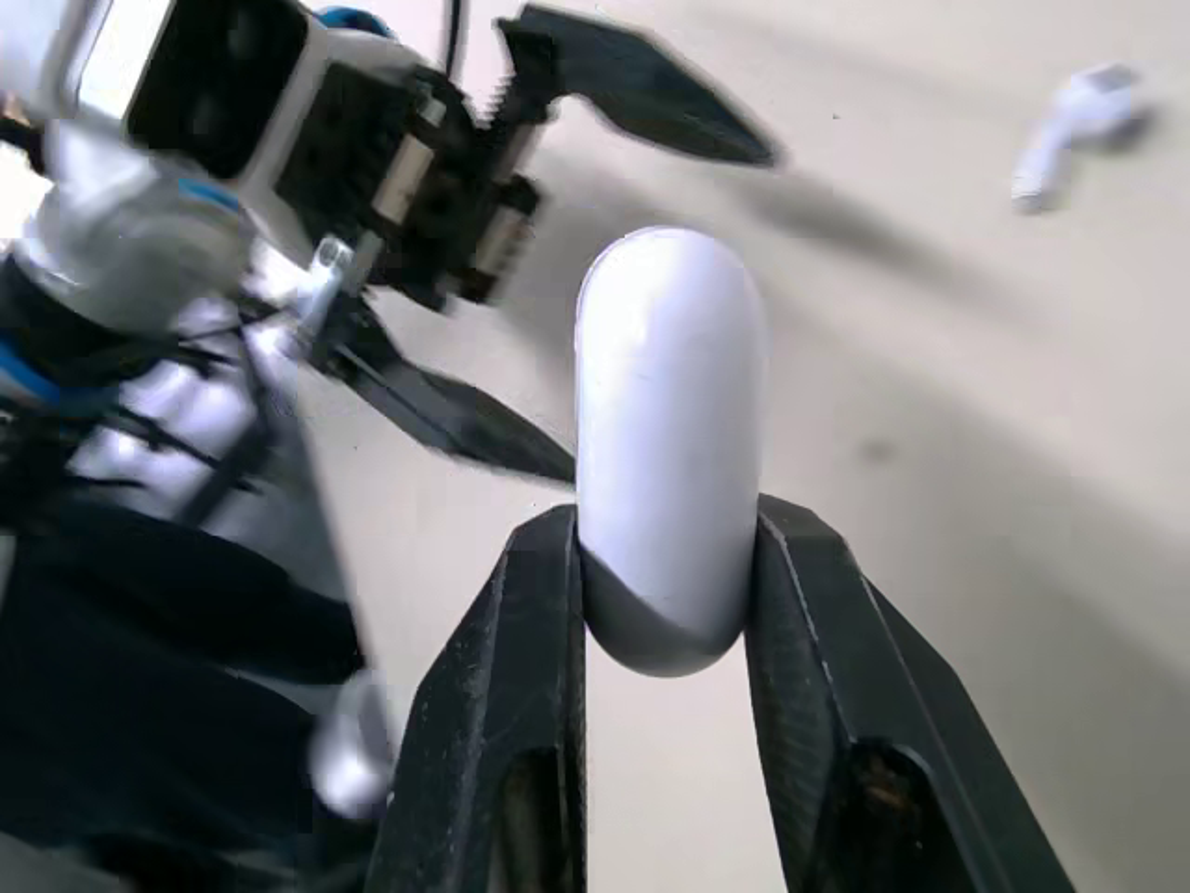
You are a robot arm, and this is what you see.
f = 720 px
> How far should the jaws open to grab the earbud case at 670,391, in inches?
0.8 inches
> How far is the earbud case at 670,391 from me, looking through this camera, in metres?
0.075 metres
